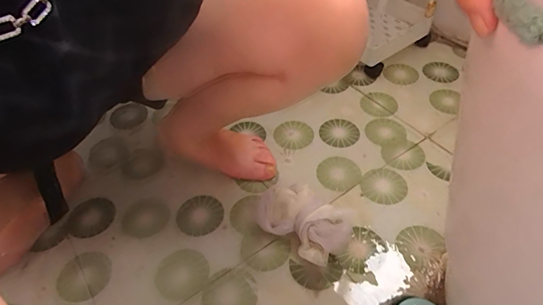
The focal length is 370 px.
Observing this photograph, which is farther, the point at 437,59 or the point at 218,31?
the point at 437,59

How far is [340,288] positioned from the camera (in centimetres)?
50.9

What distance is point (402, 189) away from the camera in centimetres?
61.6

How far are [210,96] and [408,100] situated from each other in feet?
1.585

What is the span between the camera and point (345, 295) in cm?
50.3

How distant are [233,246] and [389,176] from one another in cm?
28.6

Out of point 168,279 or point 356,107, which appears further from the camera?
point 356,107

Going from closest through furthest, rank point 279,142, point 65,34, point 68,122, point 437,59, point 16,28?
1. point 16,28
2. point 65,34
3. point 68,122
4. point 279,142
5. point 437,59

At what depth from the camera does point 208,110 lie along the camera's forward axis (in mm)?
456

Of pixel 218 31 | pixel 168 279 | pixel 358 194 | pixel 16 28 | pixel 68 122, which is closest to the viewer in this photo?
pixel 16 28

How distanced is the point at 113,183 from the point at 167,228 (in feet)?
0.459

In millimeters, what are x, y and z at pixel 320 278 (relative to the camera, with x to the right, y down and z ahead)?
(67, 175, 518)

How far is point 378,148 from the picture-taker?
67.6 centimetres

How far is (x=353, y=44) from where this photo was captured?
0.373 m

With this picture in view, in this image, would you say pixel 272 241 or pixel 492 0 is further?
pixel 272 241

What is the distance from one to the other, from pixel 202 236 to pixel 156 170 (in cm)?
17.1

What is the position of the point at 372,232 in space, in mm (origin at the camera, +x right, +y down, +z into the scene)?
(153, 121, 565)

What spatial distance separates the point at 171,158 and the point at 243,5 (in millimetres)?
381

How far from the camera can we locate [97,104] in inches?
10.78

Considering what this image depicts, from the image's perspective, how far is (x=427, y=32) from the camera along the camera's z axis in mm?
859

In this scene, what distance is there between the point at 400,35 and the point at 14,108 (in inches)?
33.16

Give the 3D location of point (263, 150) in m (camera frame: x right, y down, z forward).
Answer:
(-0.014, -0.004, 0.660)

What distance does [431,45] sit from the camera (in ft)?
2.877
